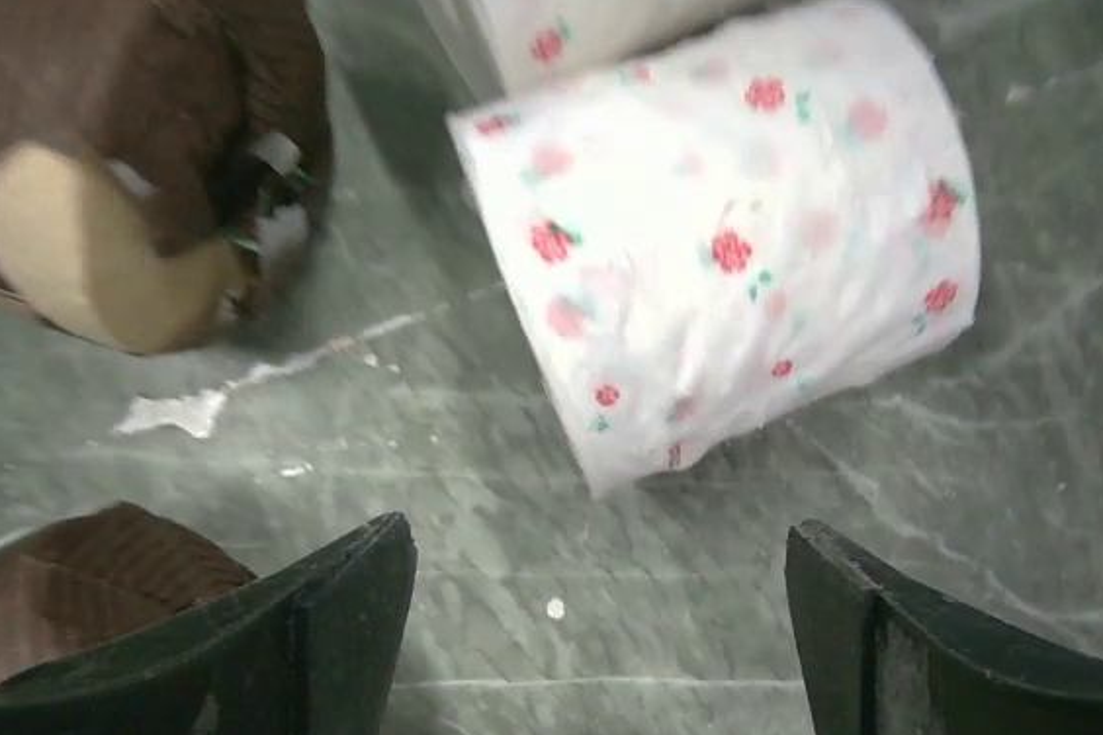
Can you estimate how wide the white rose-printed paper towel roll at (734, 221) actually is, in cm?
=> 11.4 centimetres.
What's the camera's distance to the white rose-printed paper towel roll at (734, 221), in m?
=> 0.180 metres.
